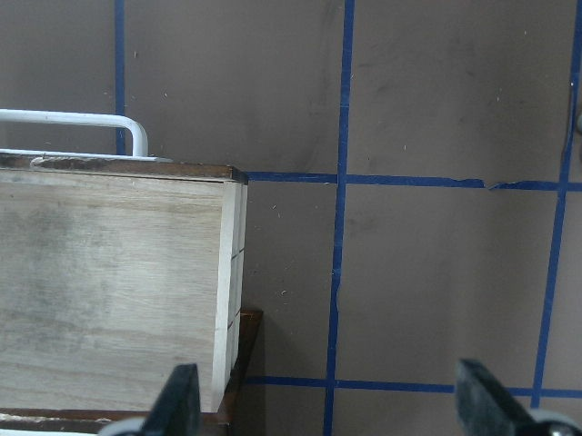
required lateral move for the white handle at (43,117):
Left
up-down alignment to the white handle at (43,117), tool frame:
11.9 centimeters up
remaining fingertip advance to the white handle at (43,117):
17.8 centimeters
